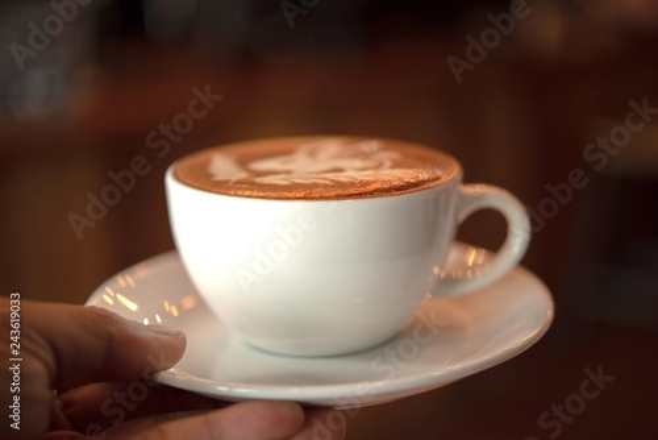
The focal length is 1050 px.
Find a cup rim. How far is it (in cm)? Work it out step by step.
Pixel: (382, 195)
Edge pixels: (166, 171), (461, 171)
Apparent span = 461 - 166 = 295 px
Physical span ≈ 9.8 cm
Depth = focal length * physical span / apparent span = 1050 * 9.8 / 295 = 34.9 cm
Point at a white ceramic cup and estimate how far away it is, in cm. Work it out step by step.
Pixel: (332, 261)
Edge pixels: (187, 269), (527, 245)
Apparent span = sqrt((527 - 187)^2 + (269 - 245)^2) = 341 px
Physical span ≈ 10.8 cm
Depth = focal length * physical span / apparent span = 1050 * 10.8 / 341 = 33.3 cm
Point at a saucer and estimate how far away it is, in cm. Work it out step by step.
Pixel: (336, 378)
Edge pixels: (87, 303), (537, 339)
Apparent span = sqrt((537 - 87)^2 + (339 - 303)^2) = 451 px
Physical span ≈ 15.0 cm
Depth = focal length * physical span / apparent span = 1050 * 15.0 / 451 = 34.9 cm
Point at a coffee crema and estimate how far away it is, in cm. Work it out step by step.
Pixel: (316, 167)
Edge pixels: (174, 170), (458, 167)
Apparent span = sqrt((458 - 174)^2 + (170 - 167)^2) = 284 px
Physical span ≈ 9.7 cm
Depth = focal length * physical span / apparent span = 1050 * 9.7 / 284 = 35.9 cm
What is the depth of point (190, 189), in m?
0.337
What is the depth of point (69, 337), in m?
0.319
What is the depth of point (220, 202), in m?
0.329
